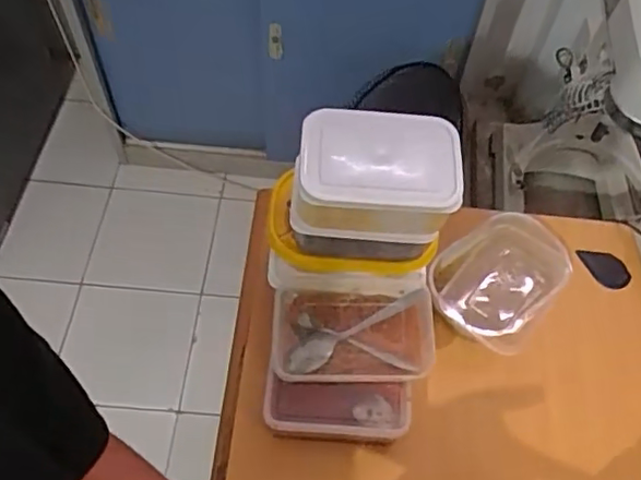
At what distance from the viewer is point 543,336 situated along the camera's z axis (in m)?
0.803

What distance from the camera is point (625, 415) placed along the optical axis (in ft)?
2.542

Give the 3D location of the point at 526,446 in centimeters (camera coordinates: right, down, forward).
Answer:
(24.7, 24.8, 75.2)

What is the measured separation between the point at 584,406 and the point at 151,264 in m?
1.301

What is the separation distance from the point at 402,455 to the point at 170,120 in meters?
1.424

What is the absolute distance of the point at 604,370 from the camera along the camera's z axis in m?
0.797

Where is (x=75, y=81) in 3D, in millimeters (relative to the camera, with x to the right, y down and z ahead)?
(-617, -402, 1650)

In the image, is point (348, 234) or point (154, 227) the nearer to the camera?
point (348, 234)

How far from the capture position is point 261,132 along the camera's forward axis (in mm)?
2038

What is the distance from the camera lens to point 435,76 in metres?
1.400

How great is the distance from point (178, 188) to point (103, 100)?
28.8cm

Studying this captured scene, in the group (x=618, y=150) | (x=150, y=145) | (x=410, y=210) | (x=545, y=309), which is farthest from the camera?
(x=150, y=145)

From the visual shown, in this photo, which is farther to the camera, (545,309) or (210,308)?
(210,308)

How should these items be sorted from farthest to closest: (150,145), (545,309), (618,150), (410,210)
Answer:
1. (150,145)
2. (618,150)
3. (545,309)
4. (410,210)

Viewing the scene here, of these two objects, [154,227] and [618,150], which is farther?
[154,227]

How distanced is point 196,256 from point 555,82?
1.078m

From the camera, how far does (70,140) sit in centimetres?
169.9

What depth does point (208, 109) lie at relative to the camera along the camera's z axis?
1.942m

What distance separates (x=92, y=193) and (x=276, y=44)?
0.675m

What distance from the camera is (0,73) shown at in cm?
169.7

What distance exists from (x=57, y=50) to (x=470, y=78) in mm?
1088

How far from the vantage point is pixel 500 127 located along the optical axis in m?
1.759

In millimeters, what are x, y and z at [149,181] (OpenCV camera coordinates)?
(-453, -155, 1718)
